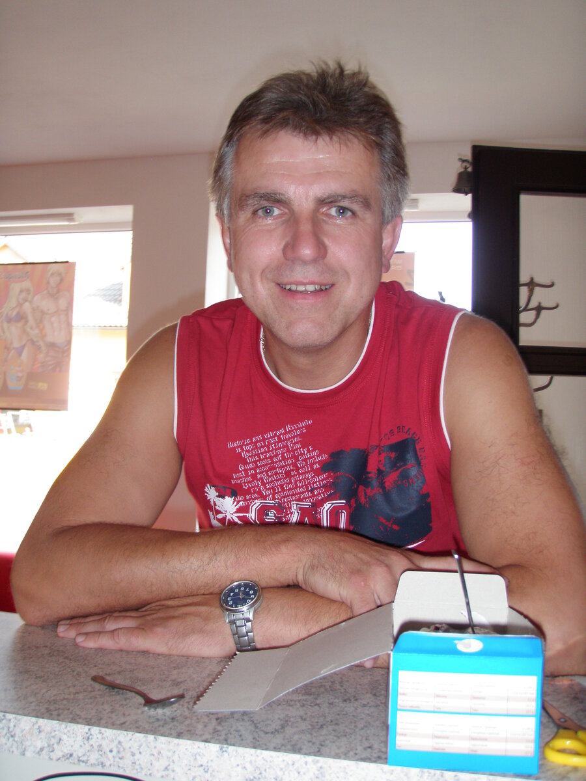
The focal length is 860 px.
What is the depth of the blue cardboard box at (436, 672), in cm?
62.0
